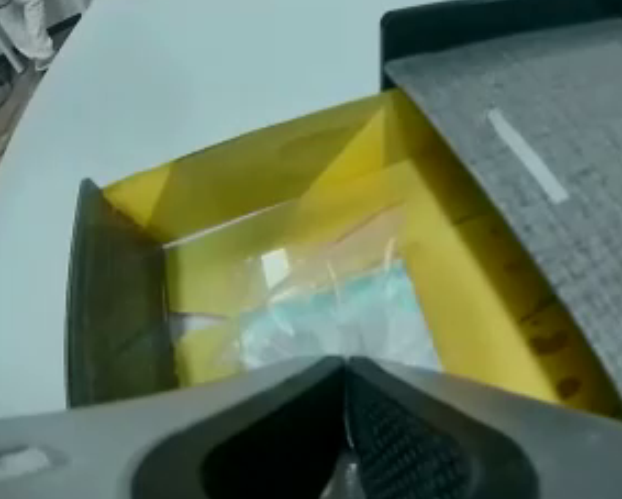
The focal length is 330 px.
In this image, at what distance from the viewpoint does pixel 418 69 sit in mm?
100

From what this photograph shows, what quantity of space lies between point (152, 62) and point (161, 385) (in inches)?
9.85

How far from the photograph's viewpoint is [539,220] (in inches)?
2.73

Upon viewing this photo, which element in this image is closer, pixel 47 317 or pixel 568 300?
pixel 568 300

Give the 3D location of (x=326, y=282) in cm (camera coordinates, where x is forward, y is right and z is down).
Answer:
(13.1, 0.6, 1.3)

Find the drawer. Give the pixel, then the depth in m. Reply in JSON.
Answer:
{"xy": [236, 179], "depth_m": 0.130}

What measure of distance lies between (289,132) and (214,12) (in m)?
0.257

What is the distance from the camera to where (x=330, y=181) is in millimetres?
147

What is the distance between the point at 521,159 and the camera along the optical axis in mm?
78

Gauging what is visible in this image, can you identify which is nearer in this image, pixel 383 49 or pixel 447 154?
pixel 383 49

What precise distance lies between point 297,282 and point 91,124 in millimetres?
205

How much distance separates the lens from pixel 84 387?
3.27 inches

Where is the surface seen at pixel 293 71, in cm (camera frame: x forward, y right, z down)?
(20.3, -1.4, -11.9)

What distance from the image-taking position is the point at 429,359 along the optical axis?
0.365 ft

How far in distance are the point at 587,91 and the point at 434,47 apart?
0.059 metres

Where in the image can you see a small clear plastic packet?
(313, 315)

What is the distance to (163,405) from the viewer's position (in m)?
0.072

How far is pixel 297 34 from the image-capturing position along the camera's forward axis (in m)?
0.227

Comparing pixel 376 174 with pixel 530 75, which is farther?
pixel 376 174
